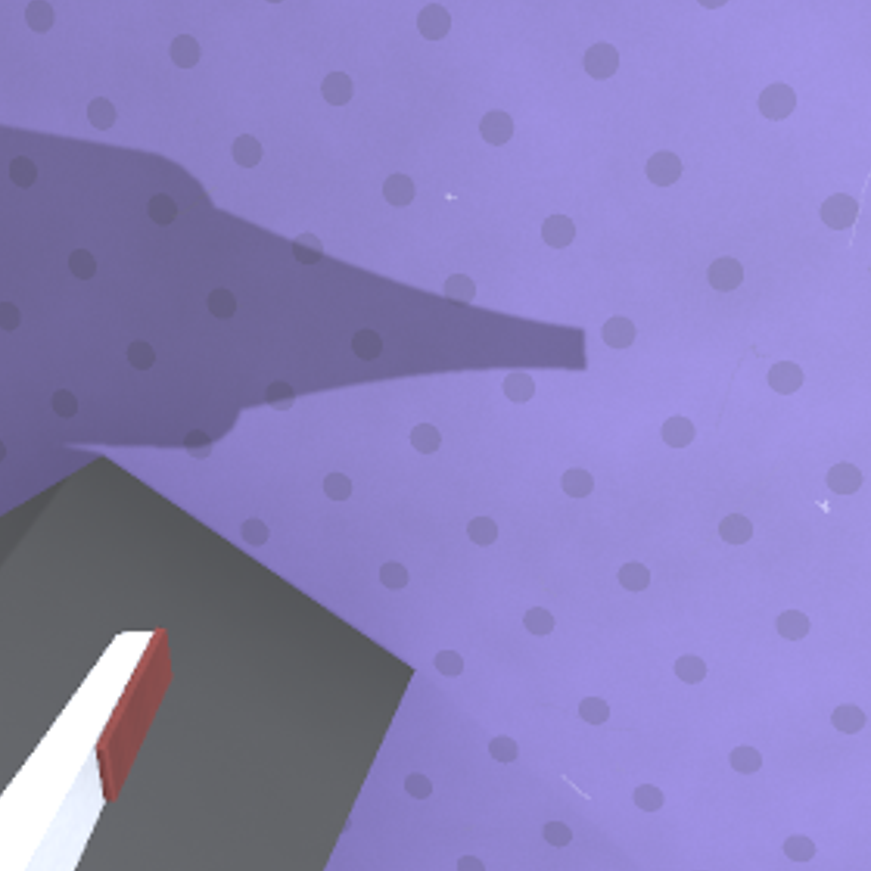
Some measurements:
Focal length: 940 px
how far is the hand from the surface at <57, 465> at the finger tips
(Unit: mm) Digits only. -> 152
What lateral correction lines the TCP up with the surface at <701, 539> in mm? Digits only. Use signs: + is left. -> -32
